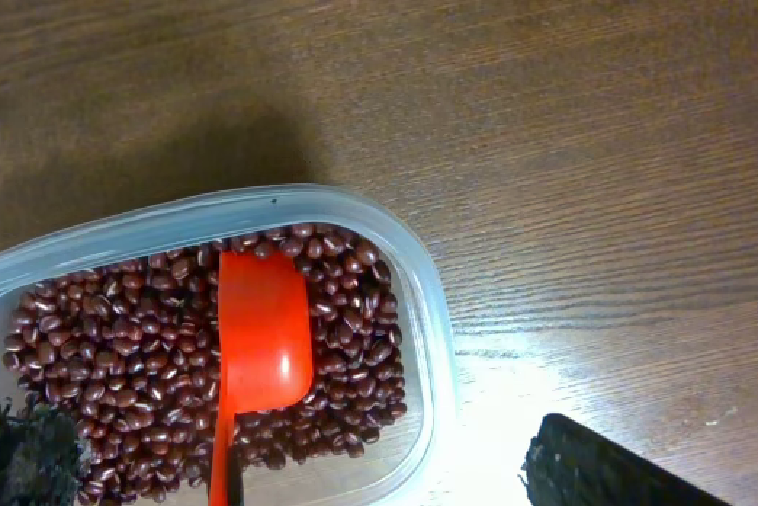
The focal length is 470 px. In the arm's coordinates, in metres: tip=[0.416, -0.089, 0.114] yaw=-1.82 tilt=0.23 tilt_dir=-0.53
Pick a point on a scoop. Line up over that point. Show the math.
Scoop: at (265, 335)
Where the gripper would land: (300, 334)
Gap right in the image ~ -0.011 m
Gap up in the image ~ 0.001 m
Image right, in the arm's axes = (cos(yaw), sin(yaw)) = (cos(-1.82), sin(-1.82)) = (-0.247, -0.969)
Image up, in the arm's axes = (-sin(yaw), cos(yaw)) = (0.969, -0.247)
Move = gap right * image right + gap up * image up = -0.011 * (-0.247, -0.969) + 0.001 * (0.969, -0.247) = (0.004, 0.010) m
Goal = tip + move = (0.416, -0.089) + (0.004, 0.010) = (0.420, -0.079) m
Length of the move = sqrt(0.004**2 + 0.010**2) = 0.011 m
Lined up before moving (within 0.02 m)? 0.011 < 0.02, so yes
